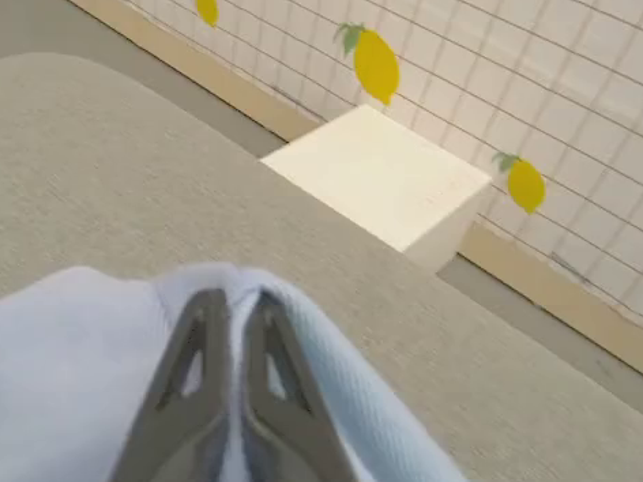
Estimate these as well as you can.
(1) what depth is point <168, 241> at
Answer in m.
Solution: Close to 0.409 m.
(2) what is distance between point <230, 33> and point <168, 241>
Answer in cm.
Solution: Looks like 77.6 cm.
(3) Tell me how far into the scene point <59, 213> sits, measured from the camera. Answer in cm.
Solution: It's roughly 40.6 cm from the lens.
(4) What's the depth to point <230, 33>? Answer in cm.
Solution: I'd say 110.3 cm.
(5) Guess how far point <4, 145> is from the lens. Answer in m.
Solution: I'd estimate 0.449 m.
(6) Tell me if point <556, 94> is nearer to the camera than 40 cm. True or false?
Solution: False.
